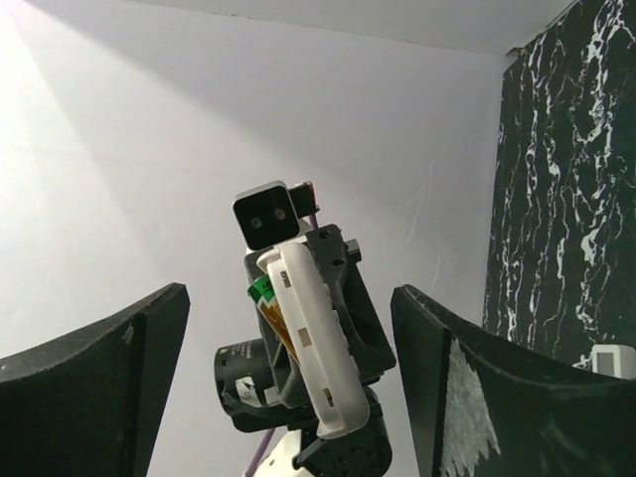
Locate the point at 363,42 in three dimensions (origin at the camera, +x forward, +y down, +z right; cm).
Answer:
(80.4, -36.5, 8.4)

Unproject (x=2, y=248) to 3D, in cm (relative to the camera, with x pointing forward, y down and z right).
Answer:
(72.9, 1.8, -54.8)

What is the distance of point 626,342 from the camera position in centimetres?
43.3

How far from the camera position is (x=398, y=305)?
0.455ft

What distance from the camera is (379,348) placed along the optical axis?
23.7 centimetres

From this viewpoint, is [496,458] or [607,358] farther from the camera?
[607,358]

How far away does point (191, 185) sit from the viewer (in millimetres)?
761

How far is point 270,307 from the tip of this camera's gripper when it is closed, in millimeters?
16

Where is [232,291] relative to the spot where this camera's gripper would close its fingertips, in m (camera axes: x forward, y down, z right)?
(0.603, 0.074, -0.140)

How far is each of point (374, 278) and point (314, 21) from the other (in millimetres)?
475

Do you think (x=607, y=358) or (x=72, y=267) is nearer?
(x=607, y=358)

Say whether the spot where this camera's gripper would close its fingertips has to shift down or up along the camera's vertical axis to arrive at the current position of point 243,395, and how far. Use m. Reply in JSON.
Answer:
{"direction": "down", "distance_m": 0.101}

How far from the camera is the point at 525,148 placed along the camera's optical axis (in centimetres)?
68.7

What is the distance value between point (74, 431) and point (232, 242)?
691 millimetres

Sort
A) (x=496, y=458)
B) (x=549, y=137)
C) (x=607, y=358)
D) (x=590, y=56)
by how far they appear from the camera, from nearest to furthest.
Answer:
1. (x=496, y=458)
2. (x=607, y=358)
3. (x=590, y=56)
4. (x=549, y=137)

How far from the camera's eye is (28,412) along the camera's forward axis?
6.4cm

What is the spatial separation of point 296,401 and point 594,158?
48.6cm

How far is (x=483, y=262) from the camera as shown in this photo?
78.3 cm

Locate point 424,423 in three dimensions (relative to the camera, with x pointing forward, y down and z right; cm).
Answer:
(11.1, 4.8, 2.7)

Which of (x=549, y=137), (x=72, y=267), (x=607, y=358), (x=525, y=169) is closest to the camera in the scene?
(x=607, y=358)

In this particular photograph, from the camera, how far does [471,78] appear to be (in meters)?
0.813

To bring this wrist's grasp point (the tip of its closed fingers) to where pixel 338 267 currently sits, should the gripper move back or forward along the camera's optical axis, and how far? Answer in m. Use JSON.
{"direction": "forward", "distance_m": 0.105}

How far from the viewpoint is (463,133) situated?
80.4 cm

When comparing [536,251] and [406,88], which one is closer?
[536,251]

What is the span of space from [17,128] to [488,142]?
2.788ft

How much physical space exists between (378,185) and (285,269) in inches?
27.00

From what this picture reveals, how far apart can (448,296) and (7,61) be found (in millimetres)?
895
